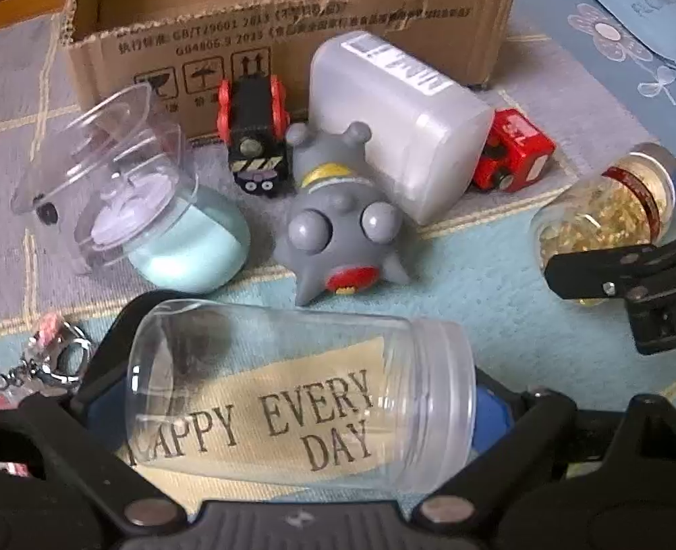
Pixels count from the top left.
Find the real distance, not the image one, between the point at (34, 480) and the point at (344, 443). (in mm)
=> 75 millimetres.
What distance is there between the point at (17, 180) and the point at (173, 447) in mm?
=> 207 millimetres.
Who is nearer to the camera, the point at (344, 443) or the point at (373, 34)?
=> The point at (344, 443).
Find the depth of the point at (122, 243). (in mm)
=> 202 millimetres.
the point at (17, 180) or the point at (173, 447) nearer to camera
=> The point at (173, 447).
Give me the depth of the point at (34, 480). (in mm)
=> 59 millimetres.
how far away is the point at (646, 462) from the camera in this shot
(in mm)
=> 67 millimetres.
